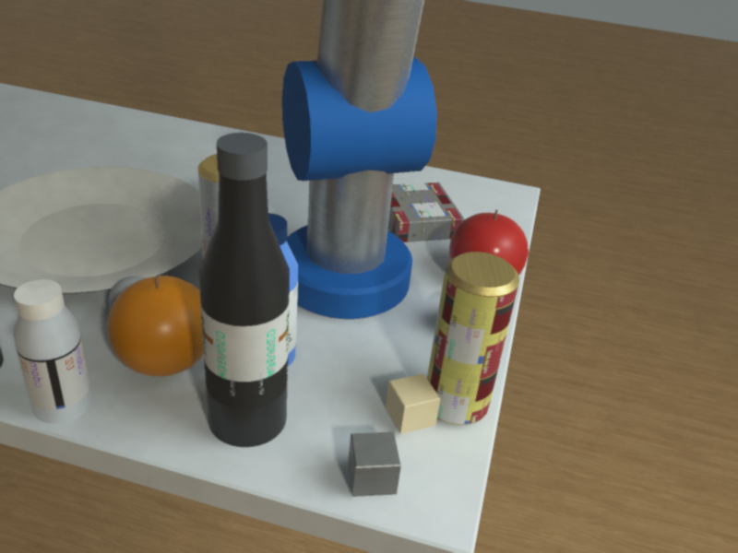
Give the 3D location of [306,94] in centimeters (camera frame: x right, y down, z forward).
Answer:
(-4.8, -14.1, 56.7)

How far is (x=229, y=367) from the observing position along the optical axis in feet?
1.63

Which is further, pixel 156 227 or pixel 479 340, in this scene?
pixel 156 227

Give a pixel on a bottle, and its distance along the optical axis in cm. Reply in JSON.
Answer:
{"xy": [51, 353], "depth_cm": 50.9}

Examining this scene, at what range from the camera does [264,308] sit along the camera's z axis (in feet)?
1.55

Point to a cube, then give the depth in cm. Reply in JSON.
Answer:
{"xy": [412, 403], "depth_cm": 55.1}

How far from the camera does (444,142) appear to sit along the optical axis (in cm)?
292.6

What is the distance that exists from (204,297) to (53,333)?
0.384ft

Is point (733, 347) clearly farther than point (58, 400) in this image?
Yes

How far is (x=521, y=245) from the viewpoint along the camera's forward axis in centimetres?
70.1

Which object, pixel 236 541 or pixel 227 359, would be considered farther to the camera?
pixel 236 541

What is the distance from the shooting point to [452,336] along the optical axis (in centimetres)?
53.0

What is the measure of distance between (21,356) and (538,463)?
4.197 feet

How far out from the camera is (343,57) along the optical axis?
55.3cm

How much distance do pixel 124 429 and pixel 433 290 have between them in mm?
321

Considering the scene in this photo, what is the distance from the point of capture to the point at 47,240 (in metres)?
0.74

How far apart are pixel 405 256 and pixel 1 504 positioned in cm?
110.0

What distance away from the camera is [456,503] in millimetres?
515

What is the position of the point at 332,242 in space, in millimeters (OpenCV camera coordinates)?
(-33, -30, 660)

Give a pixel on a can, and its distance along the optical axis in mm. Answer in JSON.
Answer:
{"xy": [470, 334], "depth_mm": 521}

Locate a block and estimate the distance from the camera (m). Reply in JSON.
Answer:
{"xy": [374, 464], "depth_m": 0.498}
